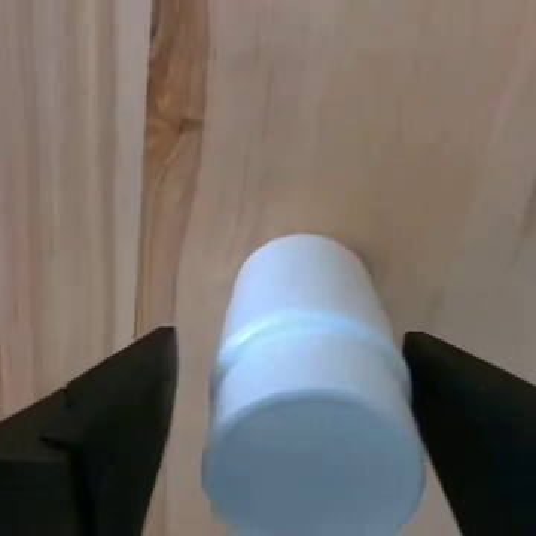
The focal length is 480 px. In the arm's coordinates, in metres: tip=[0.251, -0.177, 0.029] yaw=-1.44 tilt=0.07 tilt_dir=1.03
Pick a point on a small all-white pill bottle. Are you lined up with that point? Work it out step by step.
Small all-white pill bottle: pixel (314, 468)
Where the gripper would land: (298, 356)
Gap right in the picture: about 0.001 m
Gap up in the picture: about 0.001 m
Picture right, in the arm's axes = (cos(yaw), sin(yaw)) = (cos(-1.44), sin(-1.44)) = (0.130, -0.991)
Picture up, in the arm's axes = (-sin(yaw), cos(yaw)) = (0.991, 0.130)
Move = gap right * picture right + gap up * picture up = 0.001 * (0.130, -0.991) + 0.001 * (0.991, 0.130) = (0.001, -0.001) m
Target = tip + move = (0.251, -0.177) + (0.001, -0.001) = (0.252, -0.178) m
Distance to move = sqrt(0.001^2 + (-0.001)^2) = 0.001 m
Lined up (within 0.02 m)? 0.001 < 0.02, so yes
